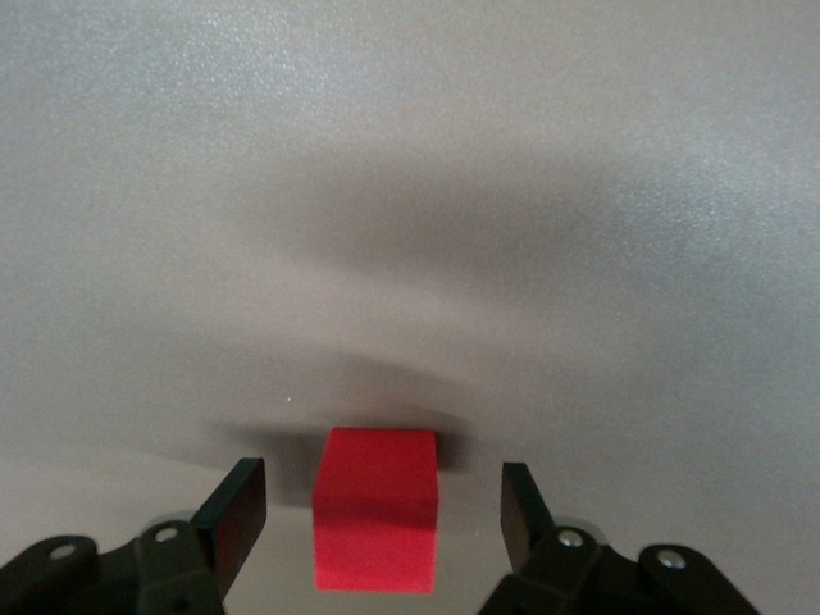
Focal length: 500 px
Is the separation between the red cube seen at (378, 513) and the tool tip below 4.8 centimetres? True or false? True
